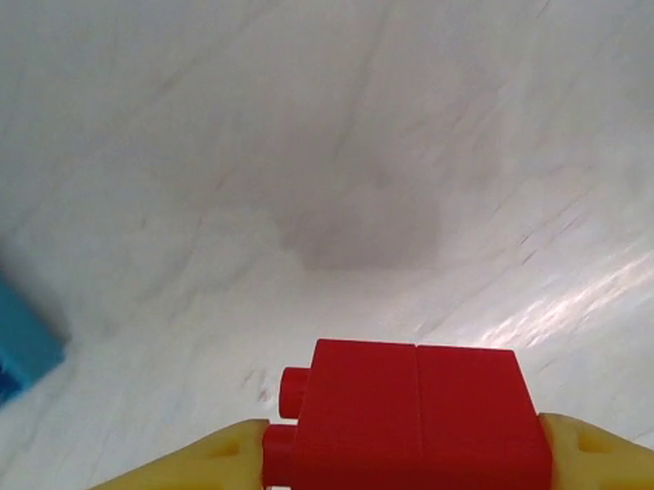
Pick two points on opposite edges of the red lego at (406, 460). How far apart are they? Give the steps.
Real size ≈ 4.0 cm
Edge pixels: (265, 460), (551, 460)
Apparent size = 551 − 265 = 286 px
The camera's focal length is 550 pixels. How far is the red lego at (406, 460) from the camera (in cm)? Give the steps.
Depth = focal length × real size / apparent size = 550 × 4.0 / 286 = 7.7 cm
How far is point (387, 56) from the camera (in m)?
0.151
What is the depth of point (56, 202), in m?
0.147
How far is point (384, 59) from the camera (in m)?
0.151
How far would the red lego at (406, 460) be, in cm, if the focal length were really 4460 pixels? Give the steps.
Depth = focal length × real size / apparent size = 4460 × 4.0 / 286 = 62.4 cm
